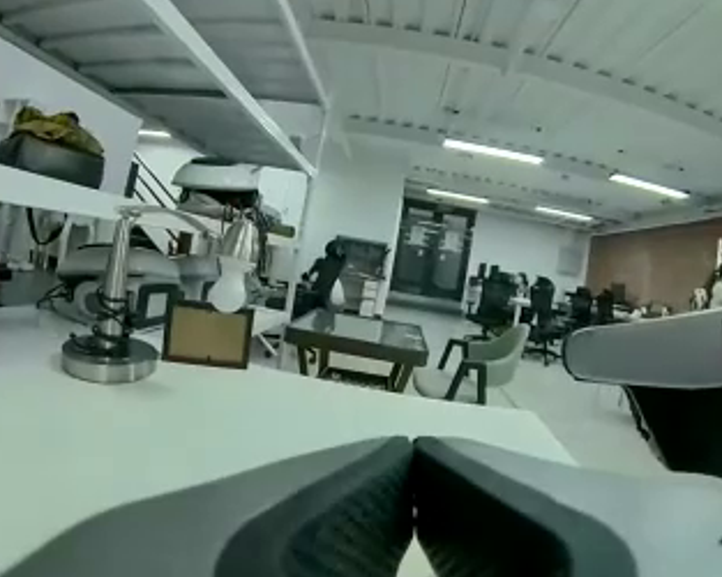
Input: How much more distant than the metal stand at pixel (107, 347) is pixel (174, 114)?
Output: The depth gap between the metal stand at pixel (107, 347) and the farther pixel (174, 114) is 28.5 inches.
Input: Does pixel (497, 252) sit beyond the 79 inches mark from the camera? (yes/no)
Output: yes
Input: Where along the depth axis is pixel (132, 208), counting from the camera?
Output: From where the picture was taken, pixel (132, 208) is about 18.5 inches away.
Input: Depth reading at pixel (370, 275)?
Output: As far as I can tell, pixel (370, 275) is 178.2 inches from the camera.
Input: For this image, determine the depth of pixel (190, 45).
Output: The camera's distance to pixel (190, 45) comes out to 26.1 inches.
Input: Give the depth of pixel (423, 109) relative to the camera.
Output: As far as I can tell, pixel (423, 109) is 144.7 inches from the camera.
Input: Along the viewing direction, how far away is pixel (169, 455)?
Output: Relative to the camera, pixel (169, 455) sits at a depth of 13.0 inches.
